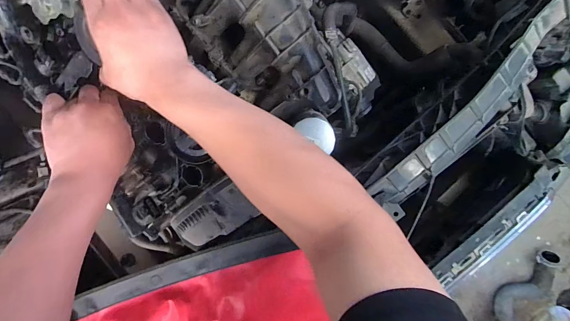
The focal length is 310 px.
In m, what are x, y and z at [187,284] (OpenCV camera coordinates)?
(-0.162, 0.206, 0.525)

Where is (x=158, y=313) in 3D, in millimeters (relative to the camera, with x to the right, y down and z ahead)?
(-206, 248, 516)

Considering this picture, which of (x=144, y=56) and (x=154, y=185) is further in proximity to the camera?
(x=154, y=185)

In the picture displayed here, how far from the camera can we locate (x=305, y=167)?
11.85 inches

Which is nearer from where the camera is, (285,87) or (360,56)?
(285,87)

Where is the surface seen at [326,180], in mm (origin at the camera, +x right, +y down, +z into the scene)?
(38, 19, 296)

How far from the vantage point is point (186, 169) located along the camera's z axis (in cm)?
50.2

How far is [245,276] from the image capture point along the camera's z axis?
1.610ft

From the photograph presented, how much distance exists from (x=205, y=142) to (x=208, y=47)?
8.27 inches

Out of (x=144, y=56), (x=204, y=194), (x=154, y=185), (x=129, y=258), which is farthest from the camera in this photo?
(x=129, y=258)

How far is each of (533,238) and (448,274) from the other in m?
1.142

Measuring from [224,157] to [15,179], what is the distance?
0.535 meters

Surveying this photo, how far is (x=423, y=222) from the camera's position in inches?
30.96

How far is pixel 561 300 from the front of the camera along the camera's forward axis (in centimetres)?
144.4

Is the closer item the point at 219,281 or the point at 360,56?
the point at 219,281

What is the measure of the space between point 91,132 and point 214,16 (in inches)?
9.45

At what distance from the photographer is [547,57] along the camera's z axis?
50.2 centimetres

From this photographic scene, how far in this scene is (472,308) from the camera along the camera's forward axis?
143.5cm

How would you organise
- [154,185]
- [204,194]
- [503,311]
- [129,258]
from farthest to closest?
1. [503,311]
2. [129,258]
3. [154,185]
4. [204,194]

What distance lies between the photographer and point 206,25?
18.37 inches

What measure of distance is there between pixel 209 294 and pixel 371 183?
0.316 metres

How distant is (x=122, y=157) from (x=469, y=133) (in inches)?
20.59

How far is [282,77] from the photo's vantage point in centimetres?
49.6
